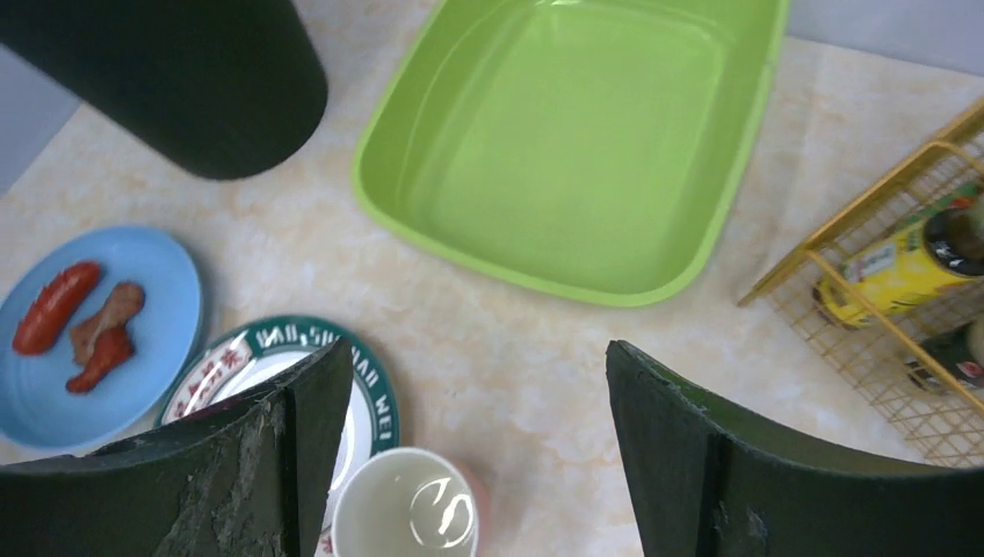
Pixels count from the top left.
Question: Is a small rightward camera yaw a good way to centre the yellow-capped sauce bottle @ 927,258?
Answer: yes

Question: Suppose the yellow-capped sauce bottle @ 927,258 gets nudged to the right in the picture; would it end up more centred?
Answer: no

